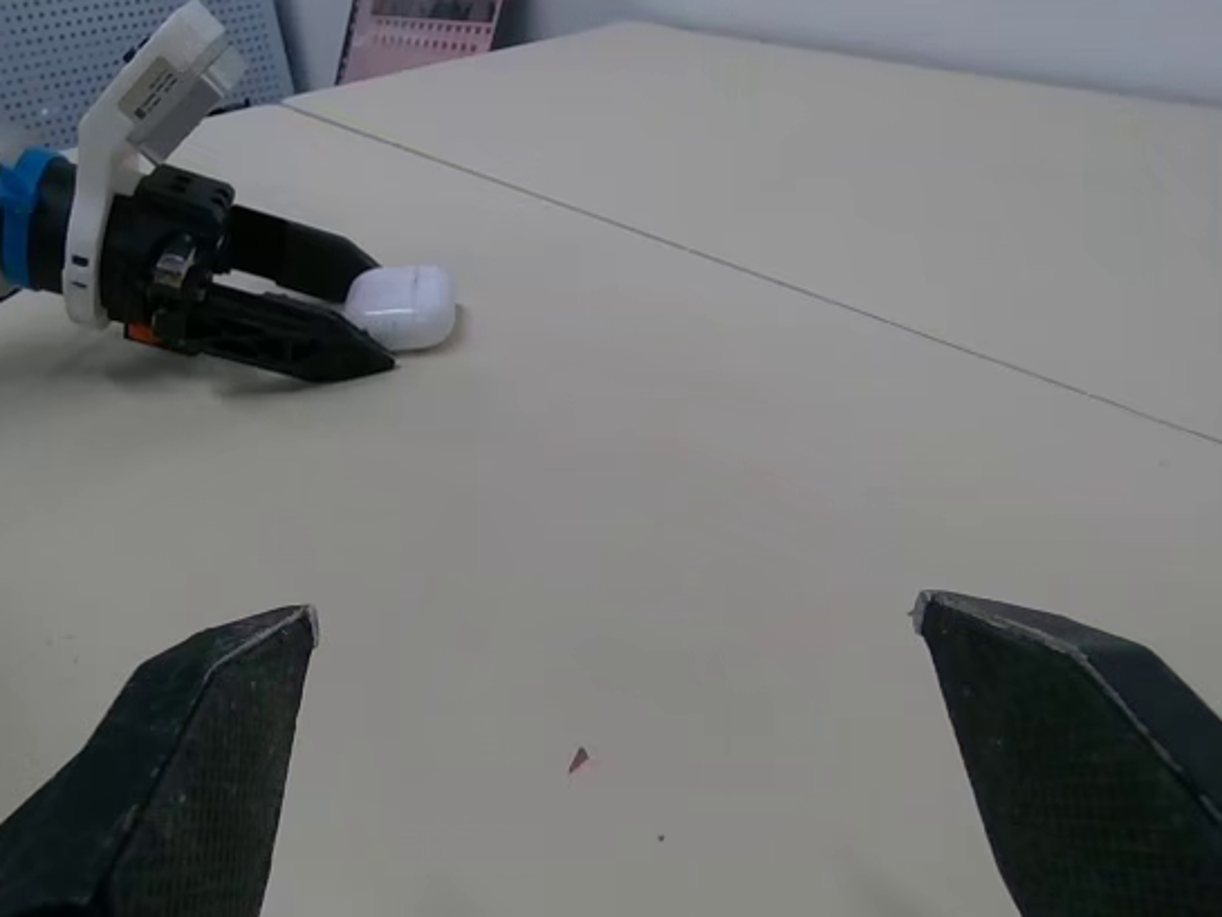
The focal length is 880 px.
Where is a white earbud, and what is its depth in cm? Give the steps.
Location: (402, 303)
Edges: (344, 308), (454, 308)
Size in the image = 454 - 344 = 110 px
Physical size ~ 4.4 cm
Depth = focal length * physical size / size in the image = 880 * 4.4 / 110 = 35.2 cm
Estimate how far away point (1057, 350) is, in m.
0.315
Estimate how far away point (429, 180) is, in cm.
52.9
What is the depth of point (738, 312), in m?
0.358
